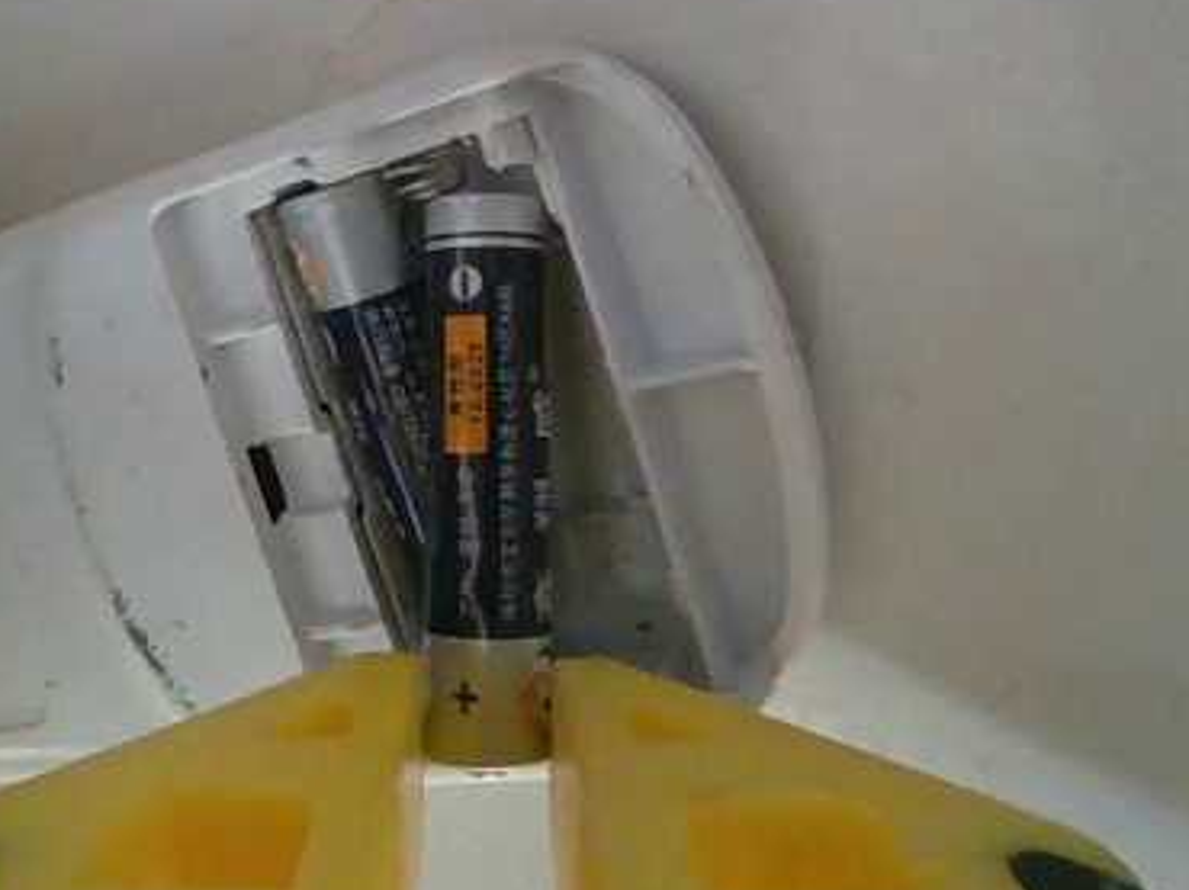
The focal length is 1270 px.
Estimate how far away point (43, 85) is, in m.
0.13
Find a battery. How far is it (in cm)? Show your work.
Location: (486, 236)
Endpoints: (486, 194), (486, 766)
Span in pixels = 766 - 194 = 572 px
Actual span ≈ 4.2 cm
Distance from the camera = focal length × actual span / span in pixels = 1270 × 4.2 / 572 = 9.3 cm
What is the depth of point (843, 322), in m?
0.10
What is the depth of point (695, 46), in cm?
9.7
